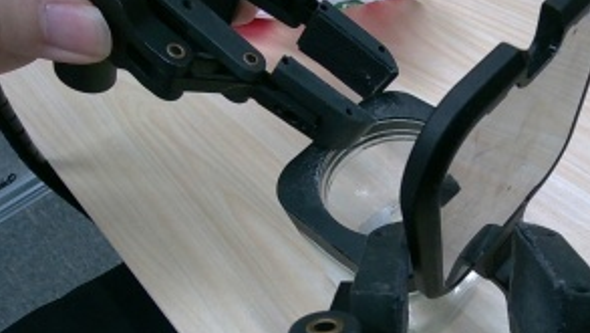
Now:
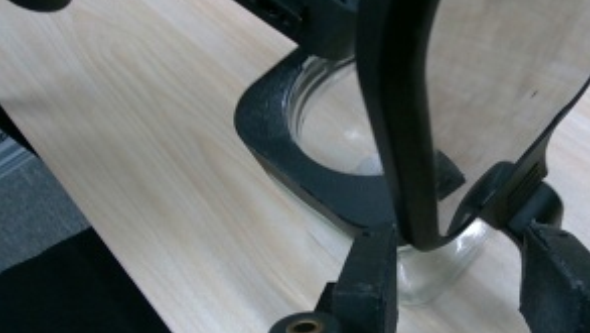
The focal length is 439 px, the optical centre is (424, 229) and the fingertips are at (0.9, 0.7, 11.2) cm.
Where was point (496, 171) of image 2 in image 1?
[487, 231]
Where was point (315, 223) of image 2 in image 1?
[332, 267]
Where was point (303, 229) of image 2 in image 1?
[320, 272]
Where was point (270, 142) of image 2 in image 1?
[307, 210]
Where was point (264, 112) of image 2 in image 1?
[301, 185]
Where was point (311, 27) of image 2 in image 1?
[322, 130]
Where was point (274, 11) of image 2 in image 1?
[296, 118]
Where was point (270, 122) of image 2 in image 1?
[307, 193]
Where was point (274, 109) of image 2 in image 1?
[309, 183]
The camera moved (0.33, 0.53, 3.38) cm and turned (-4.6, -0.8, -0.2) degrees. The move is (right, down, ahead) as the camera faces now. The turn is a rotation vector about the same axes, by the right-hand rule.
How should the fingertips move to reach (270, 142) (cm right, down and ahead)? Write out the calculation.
Same point in image 1: (307, 210)
Lens distortion: small
Corrected for the turn = (307, 210) rotated by (4.6, 0.8, 0.2) degrees = (313, 174)
Disparity in x = 313 - 270 = 43 px
Pixels from centre = 313 - 424 = -111 px
Depth = (focal length * move right - pixels from centre * move ahead) / disparity = (439 * 0.33 - (-111) * 3.38) / 43 = (144.87 - (-375.18)) / 43 = 520.05 / 43 = 12.1 cm
Right of the camera = (x - centre x) * depth / focal length = (270 - 424) * 12.1 / 439 = -4.2 cm
Down from the camera = (y - centre y) * depth / focal length = (142 - 229) * 12.1 / 439 = -2.4 cm
From the fingertips = (right, down, depth) - fingertips = (-4.2, -2.4, 12.1) - (0.9, 0.7, 11.2) = (-5.1, -3.1, 0.9) cm
Between the fingers? no
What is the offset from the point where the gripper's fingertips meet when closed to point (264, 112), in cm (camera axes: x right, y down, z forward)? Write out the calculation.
Same point in image 1: (301, 185)
Lens distortion: small
Corrected for the turn = (301, 185) rotated by (4.6, 0.8, 0.2) degrees = (306, 149)
Disparity in x = 306 - 264 = 42 px
Pixels from centre = 306 - 424 = -118 px
Depth = (focal length * move right - pixels from centre * move ahead) / disparity = (439 * 0.33 - (-118) * 3.38) / 42 = (144.87 - (-398.84)) / 42 = 543.71 / 42 = 12.9 cm
Right of the camera = (x - centre x) * depth / focal length = (264 - 424) * 12.9 / 439 = -4.7 cm
Down from the camera = (y - centre y) * depth / focal length = (112 - 229) * 12.9 / 439 = -3.4 cm
From the fingertips = (right, down, depth) - fingertips = (-4.7, -3.4, 12.9) - (0.9, 0.7, 11.2) = (-5.6, -4.1, 1.7) cm
Between the fingers? no
